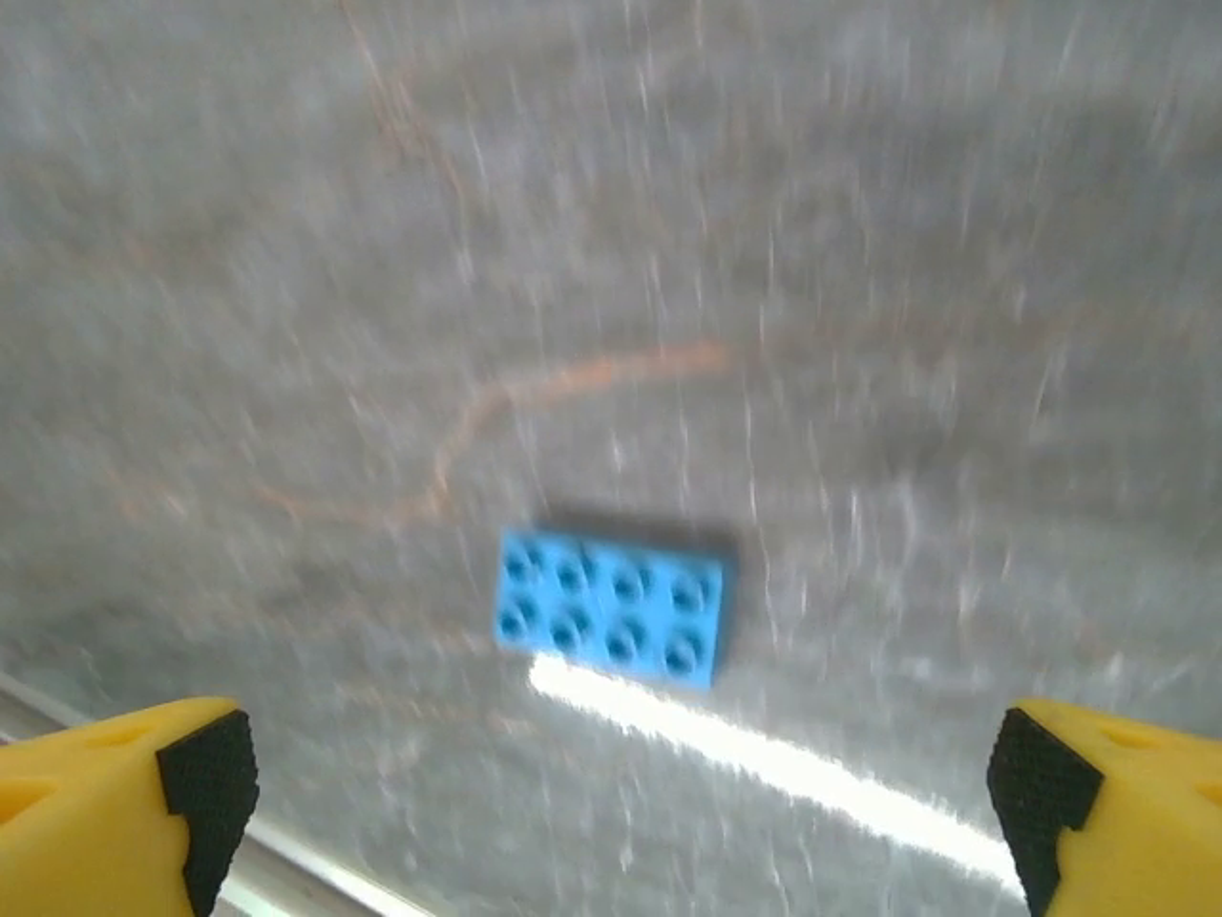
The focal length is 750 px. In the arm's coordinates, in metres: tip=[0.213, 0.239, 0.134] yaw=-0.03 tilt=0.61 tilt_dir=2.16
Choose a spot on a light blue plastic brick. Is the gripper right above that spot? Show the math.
Light blue plastic brick: at (625, 610)
Where the gripper would land: (783, 593)
Error right in the image ~ -0.038 m
Error up in the image ~ -0.003 m
Image right, in the arm's axes = (cos(yaw), sin(yaw)) = (cos(-0.03), sin(-0.03)) = (1.000, -0.030)
Image up, in the arm's axes = (-sin(yaw), cos(yaw)) = (0.030, 1.000)
Move = error right * image right + error up * image up = -0.038 * (1.000, -0.030) + (-0.003) * (0.030, 1.000) = (-0.038, -0.002) m
Target = tip + move = (0.213, 0.239) + (-0.038, -0.002) = (0.175, 0.237) m
Distance to move = sqrt((-0.038)**2 + (-0.002)**2) = 0.038 m
Lined up (within 0.02 m)? 0.038 >= 0.02, so no
